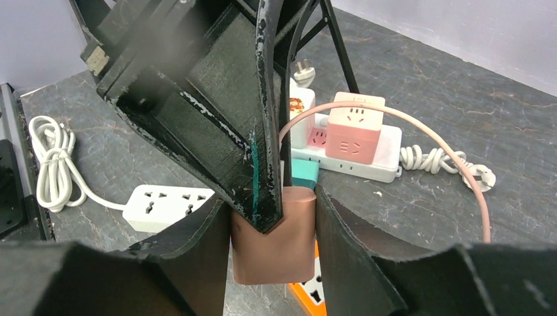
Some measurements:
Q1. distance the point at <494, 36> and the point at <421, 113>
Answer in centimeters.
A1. About 21.7 cm

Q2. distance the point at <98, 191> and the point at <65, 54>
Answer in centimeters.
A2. About 42.1 cm

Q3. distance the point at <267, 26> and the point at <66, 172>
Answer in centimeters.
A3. About 40.9 cm

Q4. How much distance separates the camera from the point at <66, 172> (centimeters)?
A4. About 38.6 cm

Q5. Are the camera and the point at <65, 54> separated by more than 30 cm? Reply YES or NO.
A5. YES

